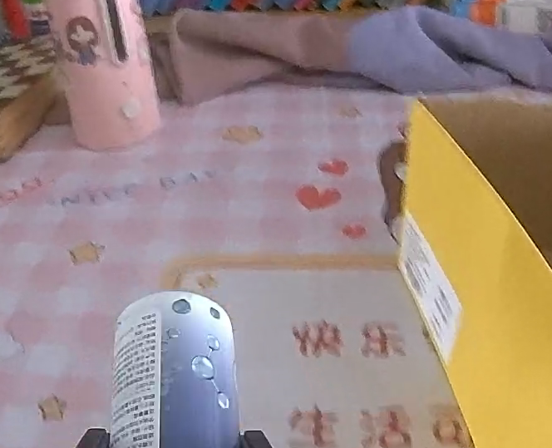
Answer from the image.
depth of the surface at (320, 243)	17.1 inches
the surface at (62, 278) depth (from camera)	16.3 inches
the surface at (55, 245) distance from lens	17.6 inches
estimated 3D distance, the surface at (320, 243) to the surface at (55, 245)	7.7 inches
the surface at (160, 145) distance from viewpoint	22.4 inches
